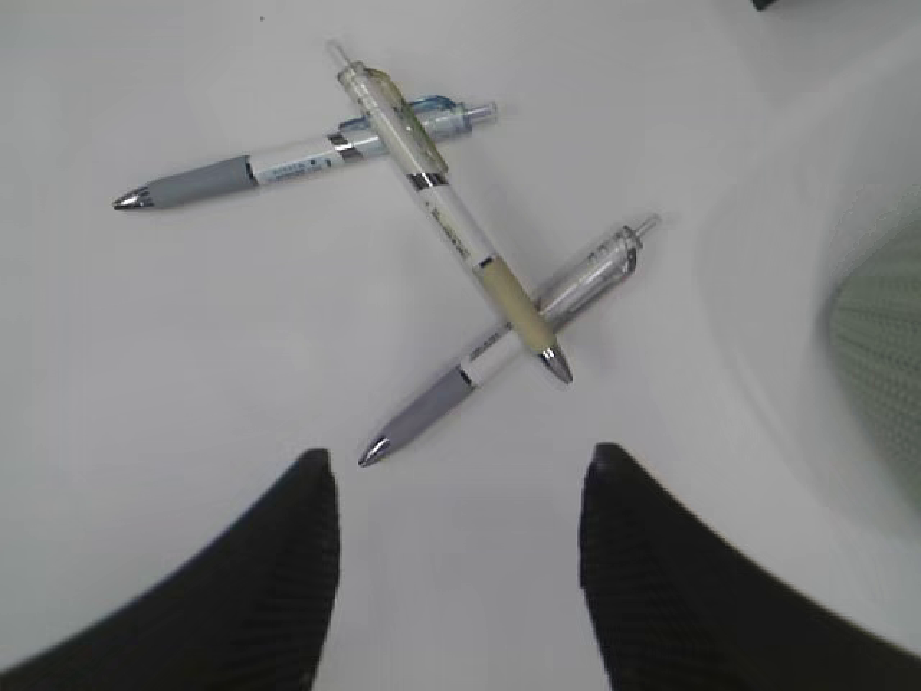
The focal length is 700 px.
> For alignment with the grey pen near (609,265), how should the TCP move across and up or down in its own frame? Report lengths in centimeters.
The gripper should go 6.1 cm to the right and 2.0 cm down.
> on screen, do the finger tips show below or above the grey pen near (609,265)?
In the picture, the finger tips are below the grey pen near (609,265).
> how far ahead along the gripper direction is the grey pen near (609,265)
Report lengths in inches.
Roughly 6.0 in ahead of the tips.
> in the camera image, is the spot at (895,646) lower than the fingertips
Yes.
